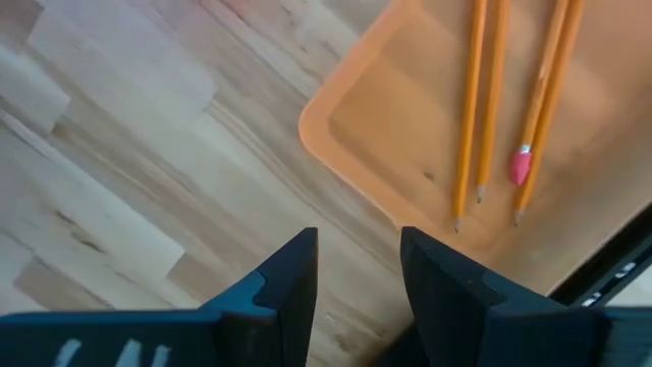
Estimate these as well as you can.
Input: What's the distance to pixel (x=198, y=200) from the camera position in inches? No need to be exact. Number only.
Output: 11
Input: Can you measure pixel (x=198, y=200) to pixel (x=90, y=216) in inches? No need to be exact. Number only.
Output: 4
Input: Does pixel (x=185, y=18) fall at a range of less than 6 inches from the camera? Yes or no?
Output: No.
